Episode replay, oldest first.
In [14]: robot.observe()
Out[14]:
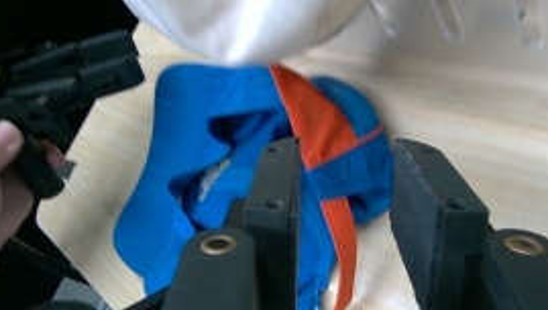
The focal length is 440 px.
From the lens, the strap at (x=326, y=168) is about 0.230 m away.
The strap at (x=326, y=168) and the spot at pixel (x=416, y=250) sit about 0.145 m from each other.
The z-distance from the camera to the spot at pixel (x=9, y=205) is 0.354 m.
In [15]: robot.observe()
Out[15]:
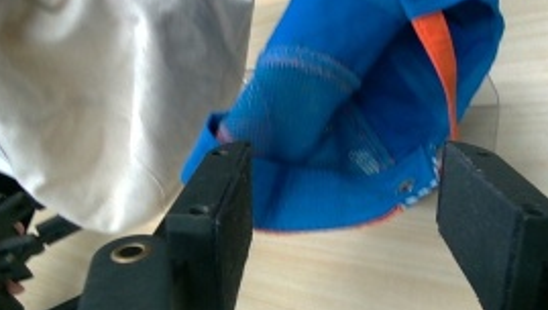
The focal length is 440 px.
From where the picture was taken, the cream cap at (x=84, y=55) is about 0.230 m away.
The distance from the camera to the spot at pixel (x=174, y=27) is 0.233 m.
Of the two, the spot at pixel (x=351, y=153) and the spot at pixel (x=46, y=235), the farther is the spot at pixel (x=46, y=235).
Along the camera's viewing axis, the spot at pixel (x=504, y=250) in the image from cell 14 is 0.066 m out.
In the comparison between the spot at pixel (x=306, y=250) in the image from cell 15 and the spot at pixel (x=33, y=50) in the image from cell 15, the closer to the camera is the spot at pixel (x=33, y=50) in the image from cell 15.
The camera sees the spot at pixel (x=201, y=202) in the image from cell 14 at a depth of 0.301 m.
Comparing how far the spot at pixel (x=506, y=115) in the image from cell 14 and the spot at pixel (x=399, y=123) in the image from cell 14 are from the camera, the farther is the spot at pixel (x=399, y=123) in the image from cell 14.
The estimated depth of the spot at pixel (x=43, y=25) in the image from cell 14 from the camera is 1.118 m.
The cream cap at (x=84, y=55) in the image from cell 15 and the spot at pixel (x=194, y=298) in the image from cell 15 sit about 0.189 m from each other.
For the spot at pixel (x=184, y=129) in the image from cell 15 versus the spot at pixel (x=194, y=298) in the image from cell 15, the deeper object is the spot at pixel (x=184, y=129) in the image from cell 15.
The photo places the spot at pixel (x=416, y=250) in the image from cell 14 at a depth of 0.085 m.
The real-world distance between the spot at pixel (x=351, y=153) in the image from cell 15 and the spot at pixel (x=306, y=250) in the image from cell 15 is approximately 0.134 m.
